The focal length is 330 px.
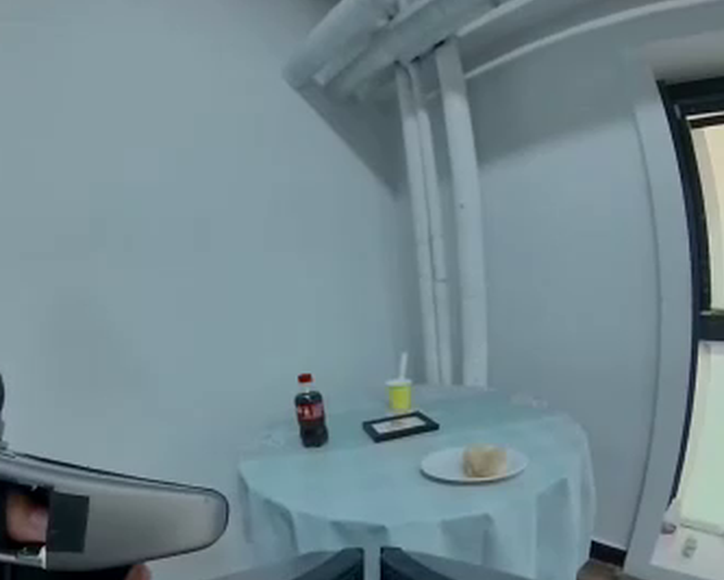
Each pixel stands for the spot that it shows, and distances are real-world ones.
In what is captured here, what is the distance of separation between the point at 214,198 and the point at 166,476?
88.4 cm

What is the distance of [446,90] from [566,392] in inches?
44.37

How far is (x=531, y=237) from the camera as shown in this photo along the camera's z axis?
1.117 m

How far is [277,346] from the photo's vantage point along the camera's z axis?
3.641ft

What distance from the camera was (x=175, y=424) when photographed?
0.846 meters

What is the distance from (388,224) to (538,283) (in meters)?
0.710

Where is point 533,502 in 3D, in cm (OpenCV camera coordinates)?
(24.5, 28.3, 35.8)

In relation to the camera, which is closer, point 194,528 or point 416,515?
point 194,528

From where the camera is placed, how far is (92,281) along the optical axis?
788mm

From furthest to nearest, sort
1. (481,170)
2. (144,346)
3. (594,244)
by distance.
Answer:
(481,170) → (594,244) → (144,346)

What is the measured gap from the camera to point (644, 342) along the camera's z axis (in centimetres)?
81.4

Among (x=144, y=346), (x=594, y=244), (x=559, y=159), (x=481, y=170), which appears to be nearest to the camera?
(x=144, y=346)

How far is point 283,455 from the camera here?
603 millimetres

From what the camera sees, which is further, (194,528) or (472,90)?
(472,90)

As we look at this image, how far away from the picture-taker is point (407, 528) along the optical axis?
1.105 feet

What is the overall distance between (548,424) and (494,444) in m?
0.168

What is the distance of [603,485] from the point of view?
83.7 centimetres

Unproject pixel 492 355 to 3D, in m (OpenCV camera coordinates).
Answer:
(0.512, 0.237, 1.217)

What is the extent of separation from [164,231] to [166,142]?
0.297 metres

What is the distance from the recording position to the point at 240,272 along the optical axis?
42.08 inches

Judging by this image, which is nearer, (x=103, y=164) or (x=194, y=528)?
(x=194, y=528)

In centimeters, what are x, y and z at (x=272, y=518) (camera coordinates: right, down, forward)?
(-14.7, 35.0, 42.2)

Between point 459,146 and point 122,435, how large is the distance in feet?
4.491
